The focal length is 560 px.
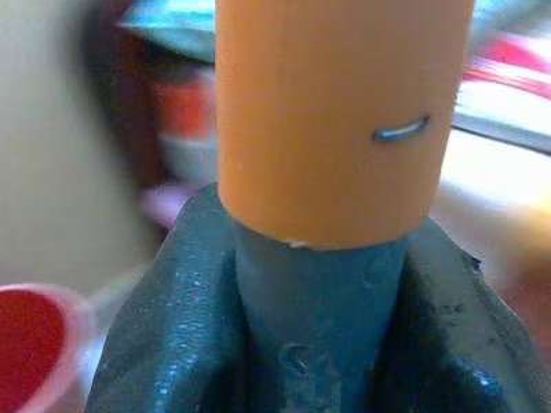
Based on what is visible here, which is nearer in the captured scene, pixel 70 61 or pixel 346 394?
pixel 346 394

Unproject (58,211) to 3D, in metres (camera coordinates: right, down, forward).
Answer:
(-0.371, 0.008, 0.935)

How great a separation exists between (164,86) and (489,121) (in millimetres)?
446

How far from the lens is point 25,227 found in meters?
0.901

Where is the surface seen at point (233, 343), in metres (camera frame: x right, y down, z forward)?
(-0.005, 0.015, 0.062)

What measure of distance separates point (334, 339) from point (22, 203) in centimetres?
91.4

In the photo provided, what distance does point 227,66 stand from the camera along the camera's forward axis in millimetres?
60

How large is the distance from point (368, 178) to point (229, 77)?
1.8 cm

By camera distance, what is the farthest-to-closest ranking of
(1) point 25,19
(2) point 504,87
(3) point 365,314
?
(1) point 25,19, (2) point 504,87, (3) point 365,314

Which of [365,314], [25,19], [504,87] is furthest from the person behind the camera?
[25,19]

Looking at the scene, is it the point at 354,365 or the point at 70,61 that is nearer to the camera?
the point at 354,365

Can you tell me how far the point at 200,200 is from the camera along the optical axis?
0.078m

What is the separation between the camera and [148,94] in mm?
825

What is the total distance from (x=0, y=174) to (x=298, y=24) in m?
0.889

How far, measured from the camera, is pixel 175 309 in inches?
2.41

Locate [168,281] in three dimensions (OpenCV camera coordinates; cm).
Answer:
(-1.2, 0.9, 6.5)

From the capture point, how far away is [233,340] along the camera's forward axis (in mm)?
62

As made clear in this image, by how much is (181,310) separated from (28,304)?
86.0 cm

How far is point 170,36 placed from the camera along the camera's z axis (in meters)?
0.741

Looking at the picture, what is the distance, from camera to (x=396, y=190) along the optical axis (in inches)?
2.27

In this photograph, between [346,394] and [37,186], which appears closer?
[346,394]

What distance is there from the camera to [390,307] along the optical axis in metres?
0.068

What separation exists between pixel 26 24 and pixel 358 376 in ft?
2.809
